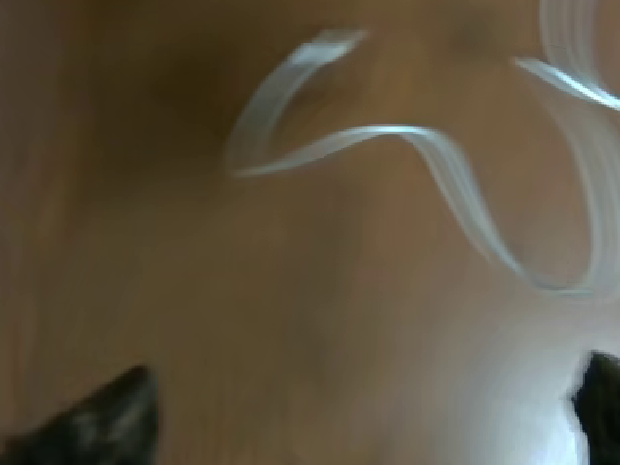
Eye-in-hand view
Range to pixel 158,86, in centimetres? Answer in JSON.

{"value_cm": 31.2}

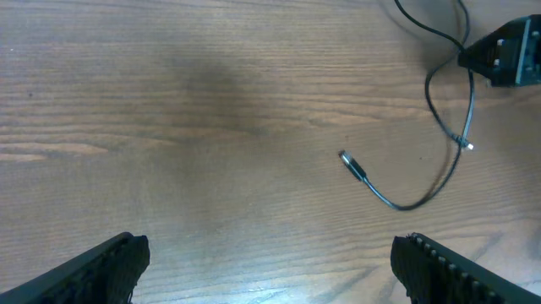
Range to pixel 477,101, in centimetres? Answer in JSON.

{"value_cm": 42.4}

